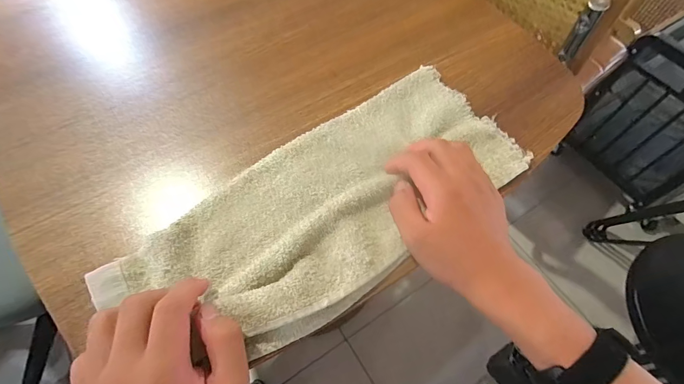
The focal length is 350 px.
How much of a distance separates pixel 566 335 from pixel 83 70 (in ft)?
1.709

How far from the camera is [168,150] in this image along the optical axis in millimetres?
340

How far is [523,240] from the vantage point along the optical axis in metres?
1.103

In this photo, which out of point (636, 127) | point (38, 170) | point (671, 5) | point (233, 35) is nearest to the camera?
point (38, 170)

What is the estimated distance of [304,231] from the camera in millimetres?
286

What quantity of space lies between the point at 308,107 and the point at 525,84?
0.252 meters

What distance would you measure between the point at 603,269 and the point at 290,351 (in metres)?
0.989

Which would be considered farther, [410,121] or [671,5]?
[671,5]

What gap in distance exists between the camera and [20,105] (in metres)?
0.357

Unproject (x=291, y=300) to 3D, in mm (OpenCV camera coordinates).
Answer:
(-36, 78, 256)

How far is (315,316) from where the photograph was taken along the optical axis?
10.47 inches

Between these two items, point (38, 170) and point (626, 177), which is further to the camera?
point (626, 177)

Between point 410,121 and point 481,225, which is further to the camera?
point 410,121

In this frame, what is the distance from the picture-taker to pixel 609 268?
1094 mm

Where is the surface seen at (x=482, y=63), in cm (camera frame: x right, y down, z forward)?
(17.0, -15.6, 42.4)

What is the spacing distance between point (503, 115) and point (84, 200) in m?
0.409

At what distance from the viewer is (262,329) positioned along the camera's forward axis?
25.0 cm

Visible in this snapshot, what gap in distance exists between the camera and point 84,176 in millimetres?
323

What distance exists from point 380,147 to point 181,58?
251 millimetres

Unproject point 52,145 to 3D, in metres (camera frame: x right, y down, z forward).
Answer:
(-0.268, -0.043, 0.337)

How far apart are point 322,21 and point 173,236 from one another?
0.321 meters

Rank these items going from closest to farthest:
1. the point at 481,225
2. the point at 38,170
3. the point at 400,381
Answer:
the point at 481,225
the point at 38,170
the point at 400,381

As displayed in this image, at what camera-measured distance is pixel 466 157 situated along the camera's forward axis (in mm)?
302
